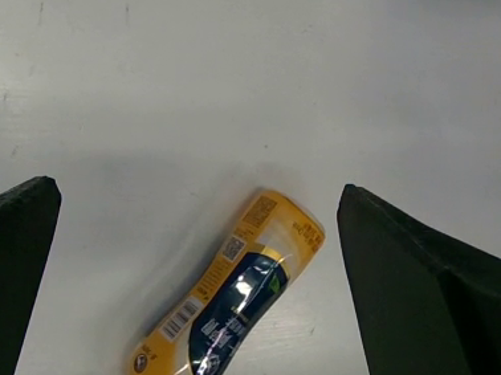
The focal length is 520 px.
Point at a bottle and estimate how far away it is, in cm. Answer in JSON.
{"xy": [178, 365], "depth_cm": 36.3}
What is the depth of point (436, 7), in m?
0.536
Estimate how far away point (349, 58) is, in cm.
49.0
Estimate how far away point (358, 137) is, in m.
0.496
